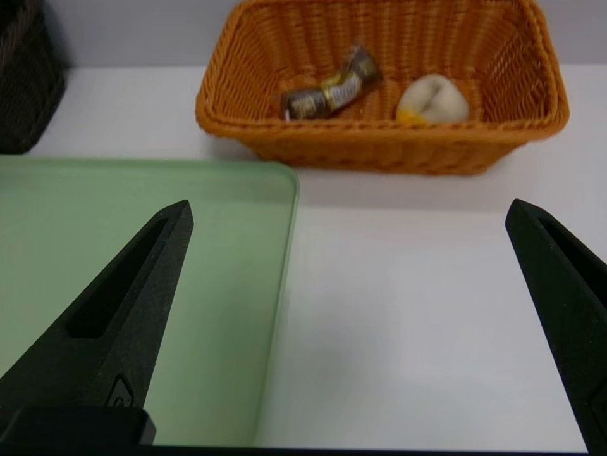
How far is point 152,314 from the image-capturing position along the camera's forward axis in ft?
0.298

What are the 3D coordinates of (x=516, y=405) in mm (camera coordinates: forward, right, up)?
(278, 147, -123)

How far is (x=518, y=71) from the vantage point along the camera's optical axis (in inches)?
14.39

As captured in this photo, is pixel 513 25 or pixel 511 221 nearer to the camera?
pixel 511 221

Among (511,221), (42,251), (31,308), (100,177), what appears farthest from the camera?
(100,177)

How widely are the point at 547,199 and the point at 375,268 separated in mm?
171

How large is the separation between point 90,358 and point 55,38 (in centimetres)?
57.7

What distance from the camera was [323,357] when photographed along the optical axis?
31.1 centimetres

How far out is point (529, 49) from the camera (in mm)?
353

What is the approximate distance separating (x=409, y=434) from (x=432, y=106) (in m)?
0.276

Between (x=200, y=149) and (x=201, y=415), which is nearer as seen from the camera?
(x=201, y=415)

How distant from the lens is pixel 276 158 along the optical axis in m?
0.400

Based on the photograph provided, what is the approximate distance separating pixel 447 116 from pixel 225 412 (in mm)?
309

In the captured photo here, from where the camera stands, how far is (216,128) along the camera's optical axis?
0.334m

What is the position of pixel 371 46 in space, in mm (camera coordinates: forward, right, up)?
(436, 73, 193)

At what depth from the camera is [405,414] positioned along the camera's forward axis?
283 millimetres

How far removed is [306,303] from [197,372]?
9.9 centimetres

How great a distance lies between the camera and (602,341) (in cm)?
7.5

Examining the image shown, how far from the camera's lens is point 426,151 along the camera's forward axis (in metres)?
0.346

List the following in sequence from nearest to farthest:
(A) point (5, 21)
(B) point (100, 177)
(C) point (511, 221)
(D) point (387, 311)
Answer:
(C) point (511, 221) < (D) point (387, 311) < (B) point (100, 177) < (A) point (5, 21)

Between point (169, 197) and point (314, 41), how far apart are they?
22.6 centimetres

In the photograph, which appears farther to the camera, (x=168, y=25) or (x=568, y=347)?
(x=168, y=25)

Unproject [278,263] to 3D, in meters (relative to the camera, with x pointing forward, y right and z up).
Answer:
(0.357, -0.021, -0.031)
